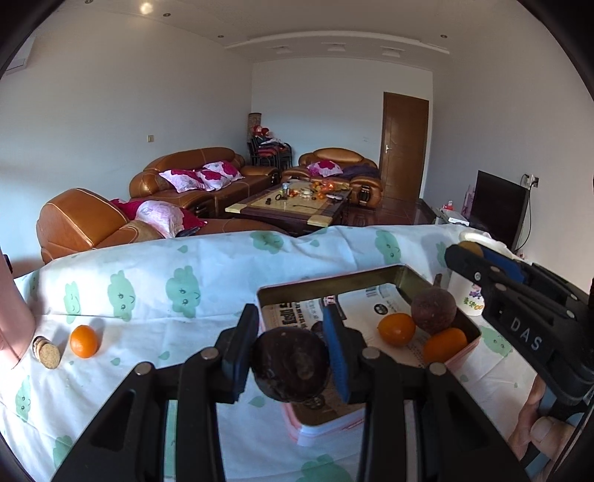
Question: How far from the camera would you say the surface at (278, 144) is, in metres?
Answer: 3.699 metres

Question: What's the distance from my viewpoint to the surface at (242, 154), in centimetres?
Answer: 396.5 centimetres

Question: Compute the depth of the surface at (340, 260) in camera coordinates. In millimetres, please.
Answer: 285 millimetres

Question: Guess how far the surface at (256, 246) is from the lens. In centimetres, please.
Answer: 27.5 centimetres

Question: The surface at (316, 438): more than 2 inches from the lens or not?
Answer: yes

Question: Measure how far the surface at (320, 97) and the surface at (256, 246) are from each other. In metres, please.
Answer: 4.384 metres

